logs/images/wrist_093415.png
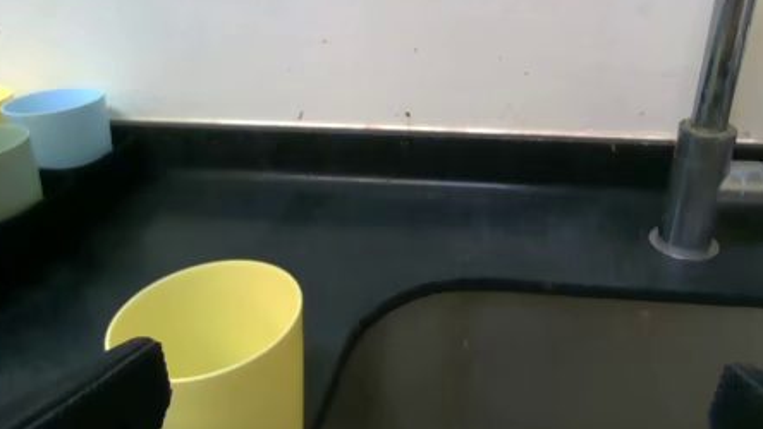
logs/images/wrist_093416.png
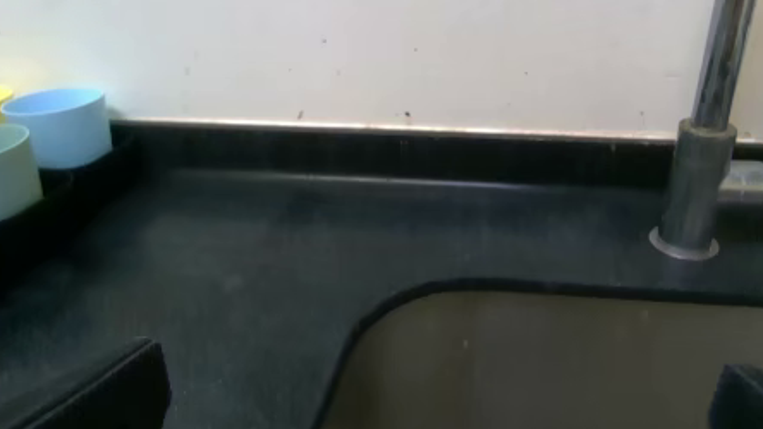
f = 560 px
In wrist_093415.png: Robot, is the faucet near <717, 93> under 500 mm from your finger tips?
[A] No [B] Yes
B
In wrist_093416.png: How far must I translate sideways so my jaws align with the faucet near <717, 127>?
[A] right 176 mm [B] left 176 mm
A
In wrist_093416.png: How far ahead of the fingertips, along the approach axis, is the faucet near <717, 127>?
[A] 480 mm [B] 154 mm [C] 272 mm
C
